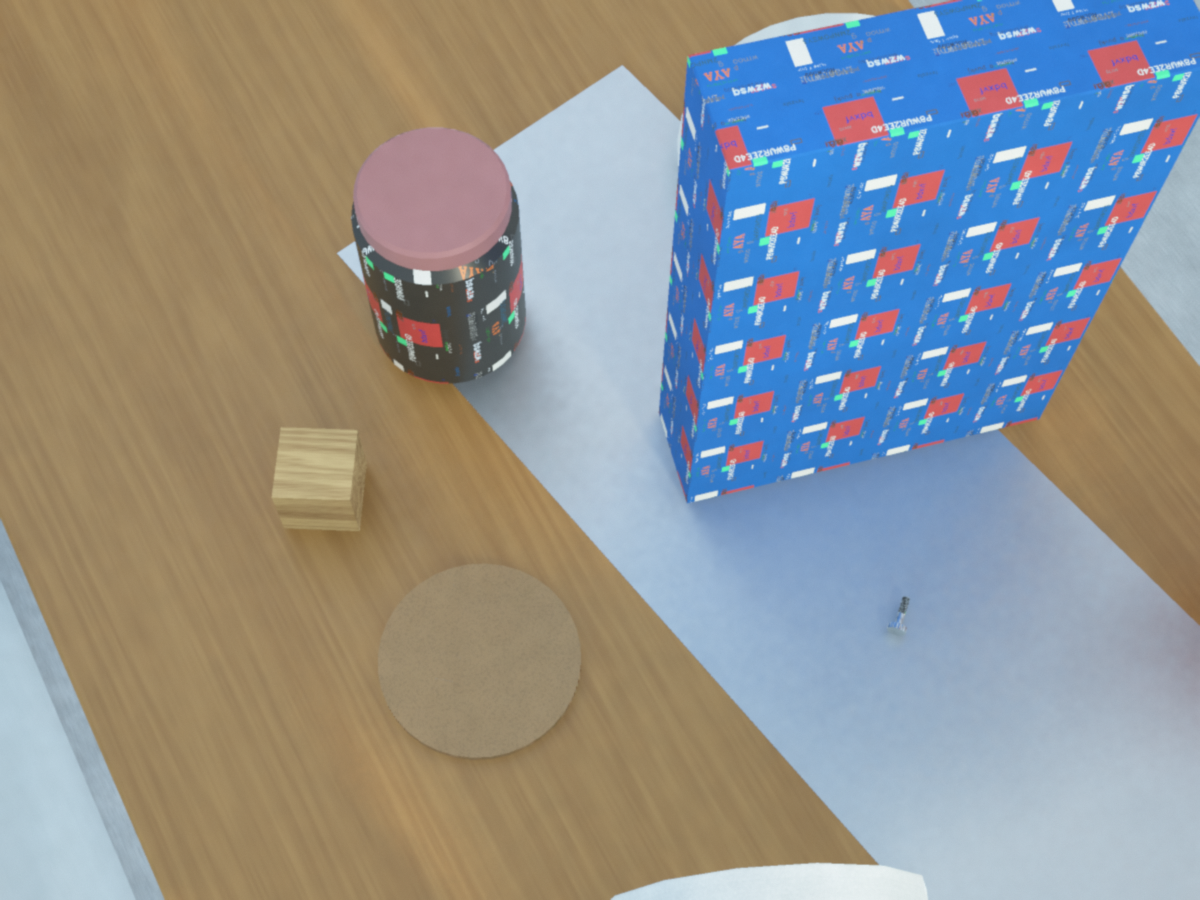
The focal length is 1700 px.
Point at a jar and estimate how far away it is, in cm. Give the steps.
Position in the image: (440, 254)
Endpoints: (361, 267), (521, 243)
Size in the image = √((521 − 361)² + (267 − 243)²) = 162 px
Real size ≈ 7.9 cm
Distance from the camera = focal length × real size ÷ size in the image = 1700 × 7.9 ÷ 162 = 82.9 cm
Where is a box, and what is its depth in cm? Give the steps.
Position in the image: (907, 224)
Endpoints: (669, 282), (1165, 180)
Size in the image = √((1165 − 669)² + (282 − 180)²) = 506 px
Real size ≈ 21.3 cm
Distance from the camera = focal length × real size ÷ size in the image = 1700 × 21.3 ÷ 506 = 71.6 cm
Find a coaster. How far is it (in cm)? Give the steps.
Position in the image: (479, 661)
Endpoints: (378, 662), (580, 662)
Size in the image = 580 − 378 = 202 px
Real size ≈ 9.9 cm
Distance from the camera = focal length × real size ÷ size in the image = 1700 × 9.9 ÷ 202 = 83.3 cm
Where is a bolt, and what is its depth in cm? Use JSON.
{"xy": [899, 620], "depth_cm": 84.1}
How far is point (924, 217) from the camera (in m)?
0.676
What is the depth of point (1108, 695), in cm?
83.2
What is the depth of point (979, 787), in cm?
81.2
